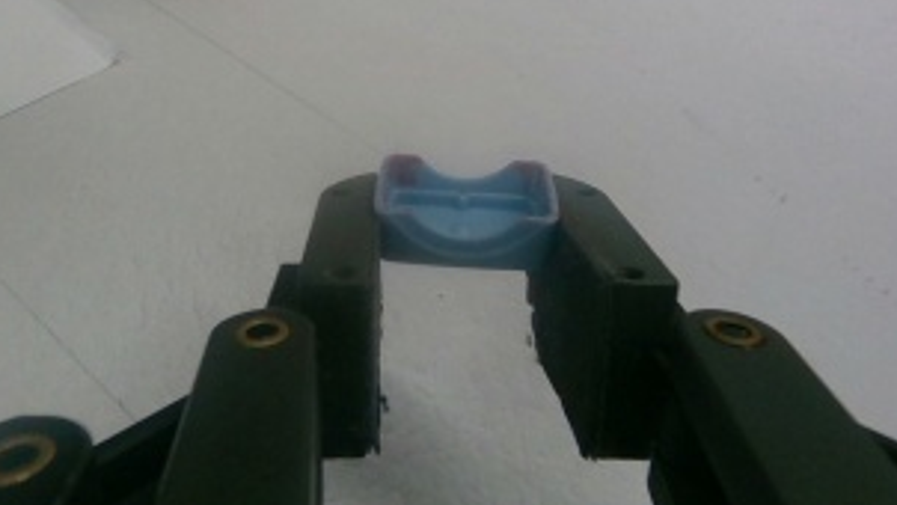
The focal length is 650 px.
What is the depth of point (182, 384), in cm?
13.3
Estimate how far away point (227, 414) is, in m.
0.052
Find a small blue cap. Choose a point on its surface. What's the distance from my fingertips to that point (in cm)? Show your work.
Where the fingertips would meet: pixel (450, 241), depth ≈ 11.2 cm
Small blue cap: pixel (464, 209), depth ≈ 8.2 cm
Ahead = object depth − fingertip depth = 8.2 − 11.2 = -3.0 cm
Right of the fingertips ≈ -0.1 cm
Down from the fingertips ≈ -0.6 cm
Distance = √(ahead² + right² + down²) = √((-3.0)² + (-0.1)² + (-0.6)²) = 3.1 cm
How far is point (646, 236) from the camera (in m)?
0.174
